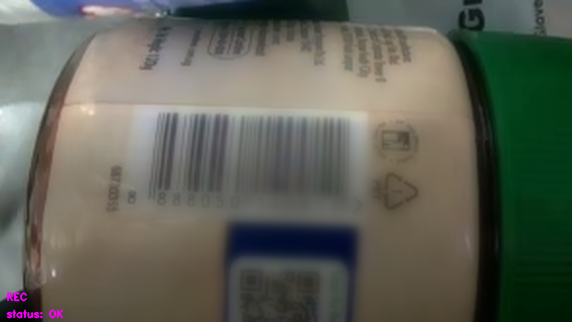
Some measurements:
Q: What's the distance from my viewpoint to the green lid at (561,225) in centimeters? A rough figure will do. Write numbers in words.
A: eight centimetres
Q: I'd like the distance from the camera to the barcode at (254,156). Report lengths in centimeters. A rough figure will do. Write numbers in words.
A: eight centimetres
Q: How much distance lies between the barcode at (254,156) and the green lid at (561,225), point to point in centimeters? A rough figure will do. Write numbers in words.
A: four centimetres
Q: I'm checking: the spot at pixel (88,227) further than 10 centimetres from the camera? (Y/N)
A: N
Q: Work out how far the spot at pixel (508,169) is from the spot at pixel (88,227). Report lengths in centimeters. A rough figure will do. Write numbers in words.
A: five centimetres
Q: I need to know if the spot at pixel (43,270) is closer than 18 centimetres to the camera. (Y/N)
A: Y
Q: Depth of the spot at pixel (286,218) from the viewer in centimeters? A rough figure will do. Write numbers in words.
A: eight centimetres
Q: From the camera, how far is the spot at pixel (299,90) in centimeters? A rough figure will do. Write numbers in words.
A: nine centimetres
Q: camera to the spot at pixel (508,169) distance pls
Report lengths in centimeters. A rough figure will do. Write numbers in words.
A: eight centimetres
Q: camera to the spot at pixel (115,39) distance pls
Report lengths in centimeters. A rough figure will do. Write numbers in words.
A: nine centimetres
